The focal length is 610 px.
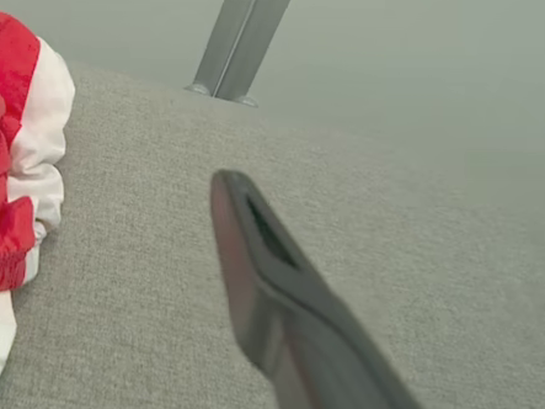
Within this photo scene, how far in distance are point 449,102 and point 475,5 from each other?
12.6cm

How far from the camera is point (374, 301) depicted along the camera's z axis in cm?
32.5

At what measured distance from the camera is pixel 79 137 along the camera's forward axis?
332 mm

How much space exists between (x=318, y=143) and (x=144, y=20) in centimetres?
35.4

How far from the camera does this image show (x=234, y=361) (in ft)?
0.84

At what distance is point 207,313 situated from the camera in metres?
0.27

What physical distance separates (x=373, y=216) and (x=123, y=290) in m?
0.18

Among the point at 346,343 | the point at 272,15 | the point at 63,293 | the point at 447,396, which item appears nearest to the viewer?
the point at 346,343

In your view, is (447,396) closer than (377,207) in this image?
Yes

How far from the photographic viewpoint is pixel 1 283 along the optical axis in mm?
206

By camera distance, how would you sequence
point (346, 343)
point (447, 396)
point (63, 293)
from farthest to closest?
1. point (447, 396)
2. point (63, 293)
3. point (346, 343)

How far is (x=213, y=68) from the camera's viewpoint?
766 mm

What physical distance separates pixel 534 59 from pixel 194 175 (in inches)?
24.27

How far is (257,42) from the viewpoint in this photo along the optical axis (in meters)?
0.76

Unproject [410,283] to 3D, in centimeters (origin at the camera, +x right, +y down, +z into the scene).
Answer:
(6.6, 4.0, 34.7)

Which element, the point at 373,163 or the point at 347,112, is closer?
the point at 373,163

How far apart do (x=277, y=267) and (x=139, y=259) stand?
0.642 feet

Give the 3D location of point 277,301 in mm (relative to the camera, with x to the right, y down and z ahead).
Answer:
(0, 13, 84)

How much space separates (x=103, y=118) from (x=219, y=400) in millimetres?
191

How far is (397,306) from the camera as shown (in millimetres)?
329

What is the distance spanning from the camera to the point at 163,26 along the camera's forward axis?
717 mm

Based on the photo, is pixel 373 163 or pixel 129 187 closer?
pixel 129 187

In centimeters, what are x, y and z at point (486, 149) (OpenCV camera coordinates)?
(26.8, -7.4, 90.6)
